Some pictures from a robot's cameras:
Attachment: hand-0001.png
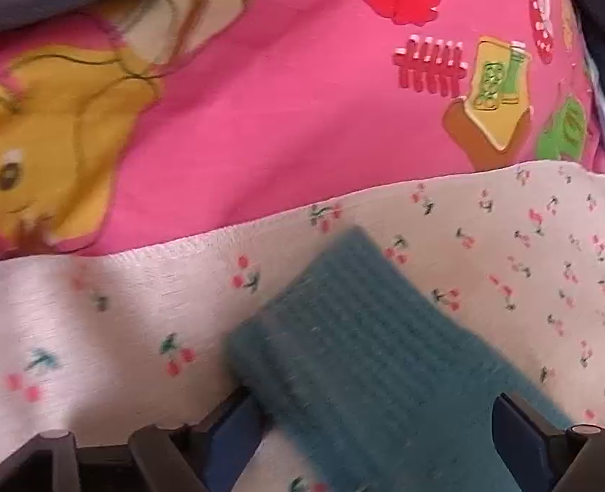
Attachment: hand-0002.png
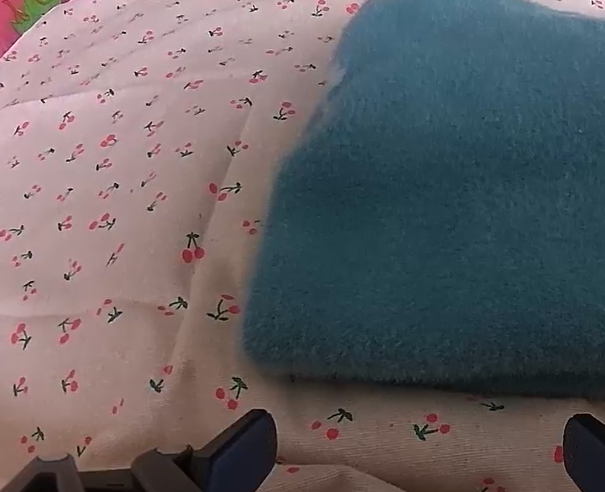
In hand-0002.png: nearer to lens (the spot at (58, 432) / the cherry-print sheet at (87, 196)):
The spot at (58, 432)
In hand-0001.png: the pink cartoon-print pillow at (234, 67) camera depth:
16.1 centimetres
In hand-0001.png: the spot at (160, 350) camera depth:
13.5 centimetres
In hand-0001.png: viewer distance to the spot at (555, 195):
30.4 centimetres
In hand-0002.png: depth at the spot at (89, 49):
43.7 centimetres
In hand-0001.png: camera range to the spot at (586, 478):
7.2 centimetres
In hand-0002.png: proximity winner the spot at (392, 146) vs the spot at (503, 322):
The spot at (503, 322)
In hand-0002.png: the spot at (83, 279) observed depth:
26.2 centimetres
